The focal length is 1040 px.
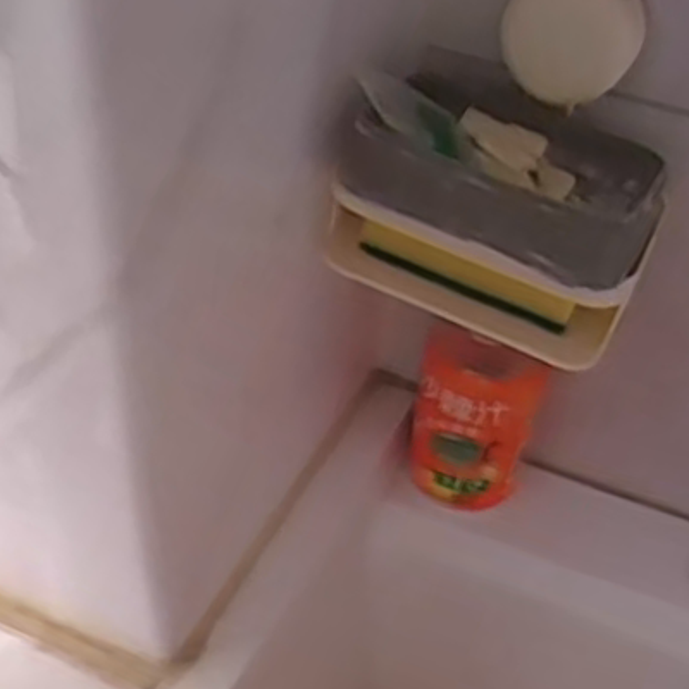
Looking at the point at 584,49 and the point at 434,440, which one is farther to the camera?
the point at 434,440

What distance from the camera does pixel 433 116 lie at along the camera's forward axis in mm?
449

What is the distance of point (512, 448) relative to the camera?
0.54 meters

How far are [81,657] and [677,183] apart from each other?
0.34 metres

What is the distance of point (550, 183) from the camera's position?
448 millimetres

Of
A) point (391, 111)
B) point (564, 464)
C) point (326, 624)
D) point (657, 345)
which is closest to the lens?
point (391, 111)

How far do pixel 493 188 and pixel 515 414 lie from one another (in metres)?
0.15

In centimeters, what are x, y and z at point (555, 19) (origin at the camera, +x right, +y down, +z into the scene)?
(8.3, -12.7, 42.4)

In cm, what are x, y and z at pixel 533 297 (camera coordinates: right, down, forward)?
(7.7, -1.9, 43.1)

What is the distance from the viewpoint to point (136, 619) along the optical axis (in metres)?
0.46

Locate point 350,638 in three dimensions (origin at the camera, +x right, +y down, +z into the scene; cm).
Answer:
(0.4, 18.7, 65.1)

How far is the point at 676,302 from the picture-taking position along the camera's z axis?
0.51 meters

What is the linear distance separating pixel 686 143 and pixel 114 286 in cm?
26.1

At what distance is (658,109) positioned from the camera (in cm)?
45.0

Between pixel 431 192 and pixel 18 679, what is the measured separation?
28.0cm

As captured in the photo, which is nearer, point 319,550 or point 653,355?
point 653,355

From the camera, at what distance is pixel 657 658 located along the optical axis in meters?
0.54

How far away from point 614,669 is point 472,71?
1.079 feet

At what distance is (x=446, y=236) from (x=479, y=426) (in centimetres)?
13.6

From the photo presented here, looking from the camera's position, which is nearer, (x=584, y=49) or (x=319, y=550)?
(x=584, y=49)

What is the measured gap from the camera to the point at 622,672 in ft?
1.86

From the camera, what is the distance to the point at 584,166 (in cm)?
45.0

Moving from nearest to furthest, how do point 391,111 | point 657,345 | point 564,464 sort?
point 391,111, point 657,345, point 564,464
